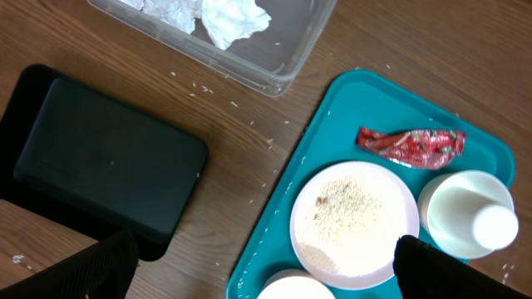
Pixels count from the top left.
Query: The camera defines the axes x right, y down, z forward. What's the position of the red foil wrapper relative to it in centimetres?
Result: 21.1, -0.1, 37.1
